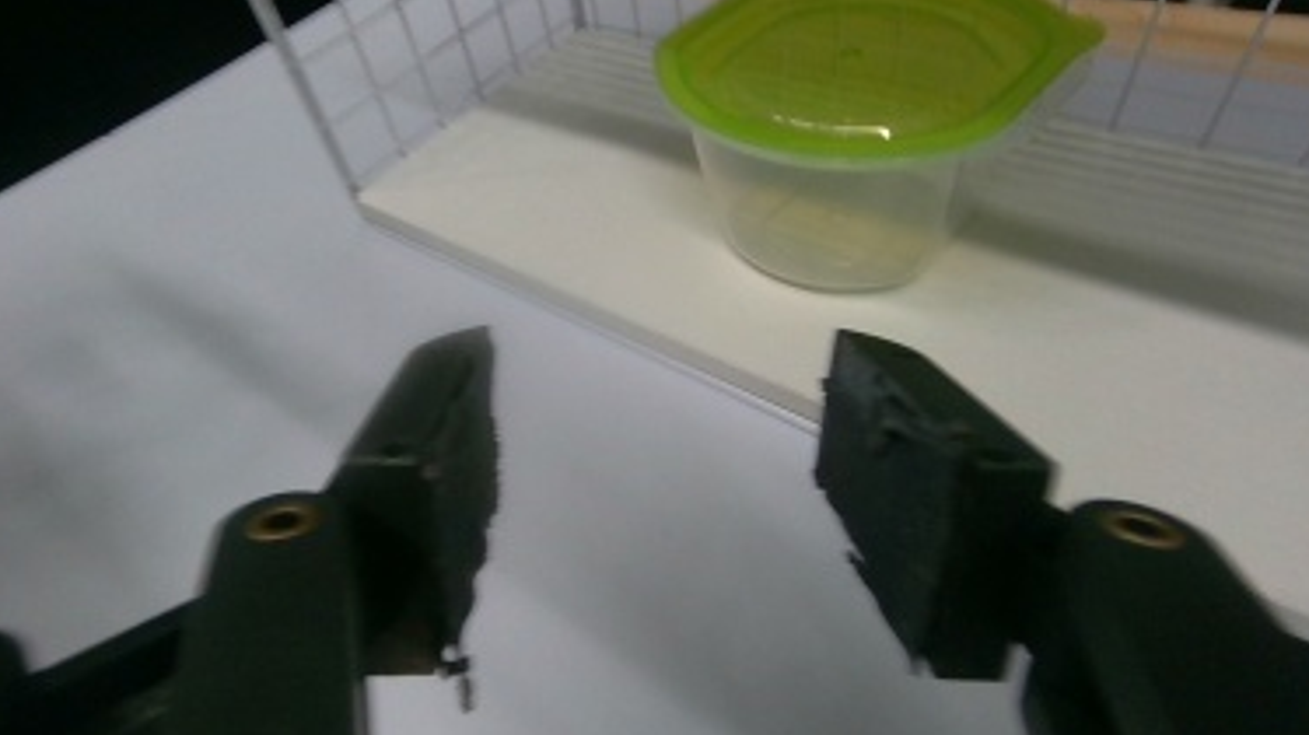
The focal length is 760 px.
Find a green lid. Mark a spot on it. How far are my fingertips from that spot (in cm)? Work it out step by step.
Where the fingertips would meet: at (643, 400), depth ≈ 11.2 cm
Green lid: at (866, 61), depth ≈ 20.8 cm
Ahead = object depth - fingertip depth = 20.8 - 11.2 = 9.6 cm
Right of the fingertips ≈ 6.9 cm
Down from the fingertips ≈ -8.7 cm
Straight-line distance = √(ahead² + right² + down²) = √(9.6² + 6.9² + (-8.7)²) = 14.7 cm
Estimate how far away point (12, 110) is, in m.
0.42
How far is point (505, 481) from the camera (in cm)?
22.5
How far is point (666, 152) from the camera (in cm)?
29.7
